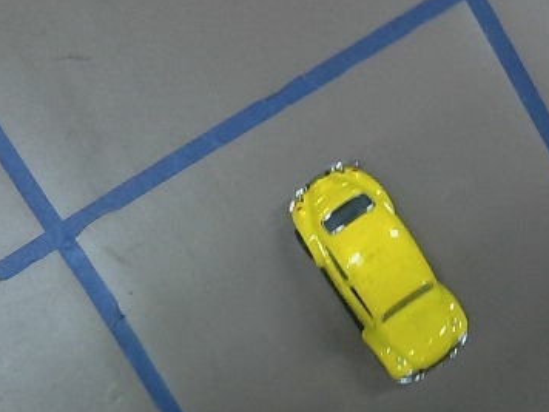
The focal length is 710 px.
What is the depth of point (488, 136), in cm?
36.1
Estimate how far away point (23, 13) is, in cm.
34.2
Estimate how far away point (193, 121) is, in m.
0.351
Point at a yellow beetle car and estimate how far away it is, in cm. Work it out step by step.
Pixel: (410, 320)
Edge pixels: (316, 178), (438, 361)
Size in the image = √((438 − 316)² + (361 − 178)²) = 220 px
True size ≈ 10.5 cm
Distance from the camera = focal length × true size ÷ size in the image = 710 × 10.5 ÷ 220 = 33.9 cm
